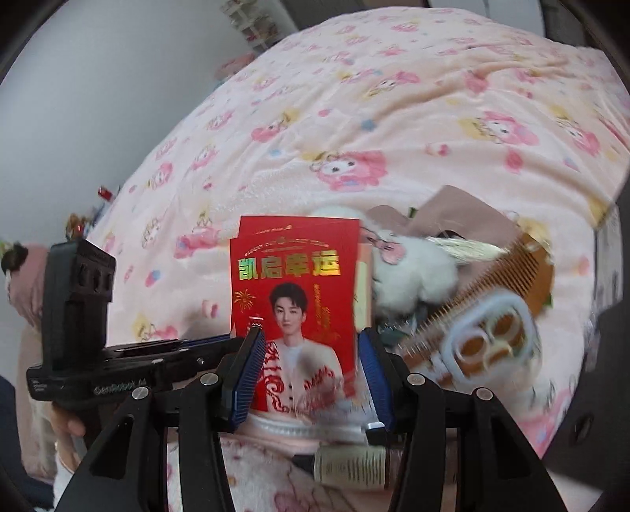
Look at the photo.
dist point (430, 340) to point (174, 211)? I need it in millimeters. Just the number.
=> 379
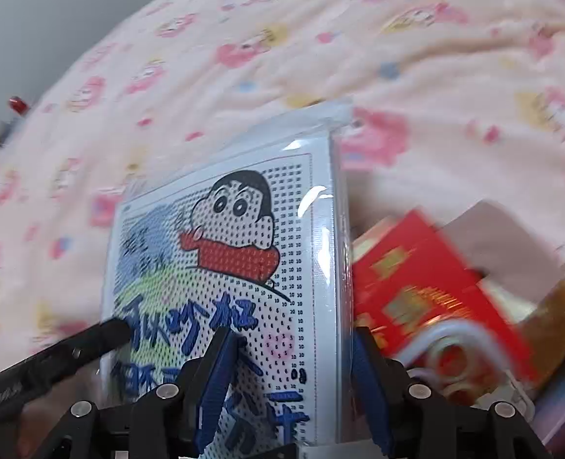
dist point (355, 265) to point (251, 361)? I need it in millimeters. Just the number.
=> 61
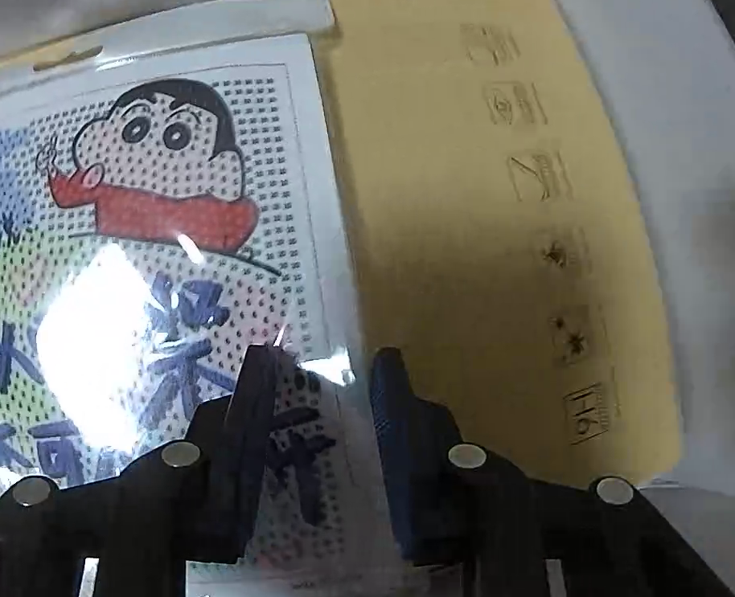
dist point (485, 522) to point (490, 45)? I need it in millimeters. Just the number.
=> 164
